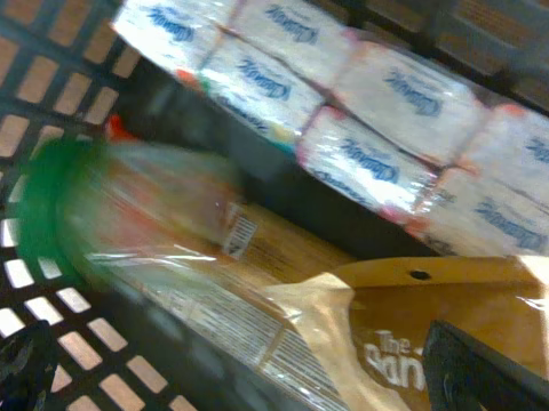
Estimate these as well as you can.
| larger camera distance pixel (213, 376) or pixel (463, 376) | Pixel (213, 376) |
| pixel (184, 329) z-depth | 25 centimeters |
| pixel (122, 287) camera depth | 26 centimeters |
| depth to pixel (134, 307) | 25 centimeters |
| larger camera distance pixel (365, 42) or pixel (46, 110) | Pixel (46, 110) |
| distance from pixel (122, 287) to pixel (184, 329) | 5 centimeters |
| 3D dist pixel (134, 307) to pixel (213, 376) | 7 centimeters |
